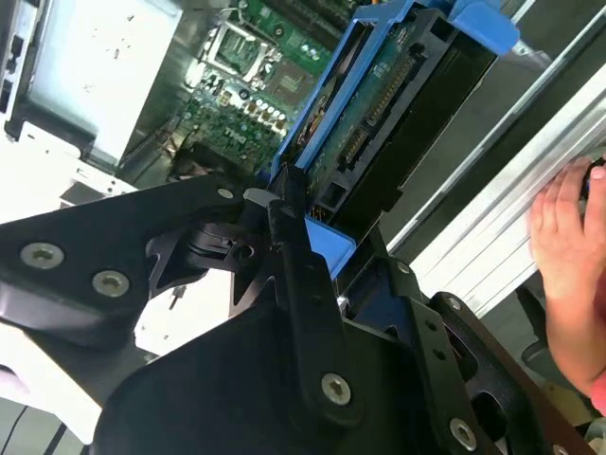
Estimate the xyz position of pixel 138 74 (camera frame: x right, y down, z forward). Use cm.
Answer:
(-11.9, -11.1, 27.4)

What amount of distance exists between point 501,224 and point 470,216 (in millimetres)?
48

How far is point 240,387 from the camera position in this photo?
0.06 m

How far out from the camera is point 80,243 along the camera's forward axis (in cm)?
7.1

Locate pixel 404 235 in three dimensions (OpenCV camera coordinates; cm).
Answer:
(9.0, 0.9, 32.9)

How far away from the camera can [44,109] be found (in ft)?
0.94

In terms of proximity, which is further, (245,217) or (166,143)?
(166,143)

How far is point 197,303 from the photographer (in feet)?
1.97

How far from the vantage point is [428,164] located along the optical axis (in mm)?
372

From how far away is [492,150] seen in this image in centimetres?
28.4

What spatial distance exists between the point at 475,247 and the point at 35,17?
1.795 feet

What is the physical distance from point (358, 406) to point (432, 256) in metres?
0.52

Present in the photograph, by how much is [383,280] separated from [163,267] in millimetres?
65

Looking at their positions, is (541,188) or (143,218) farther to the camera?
(541,188)

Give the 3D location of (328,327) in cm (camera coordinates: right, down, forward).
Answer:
(0.5, 2.0, 7.5)

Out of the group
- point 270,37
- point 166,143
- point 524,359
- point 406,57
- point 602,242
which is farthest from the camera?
point 524,359

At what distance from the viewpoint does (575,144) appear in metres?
0.46

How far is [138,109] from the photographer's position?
28.7 cm

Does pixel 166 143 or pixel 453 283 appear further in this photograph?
pixel 453 283

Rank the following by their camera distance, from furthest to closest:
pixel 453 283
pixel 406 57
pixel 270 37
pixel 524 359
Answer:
1. pixel 524 359
2. pixel 453 283
3. pixel 270 37
4. pixel 406 57

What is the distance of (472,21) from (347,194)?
5.9 centimetres

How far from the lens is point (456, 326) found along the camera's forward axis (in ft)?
0.36

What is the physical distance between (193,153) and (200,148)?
1.3 centimetres
